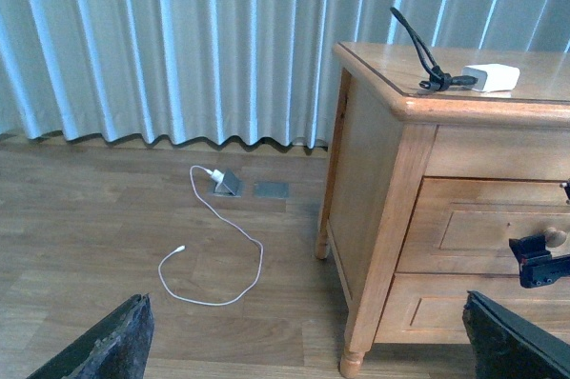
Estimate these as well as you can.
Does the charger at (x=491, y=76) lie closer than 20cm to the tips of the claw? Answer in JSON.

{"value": false}

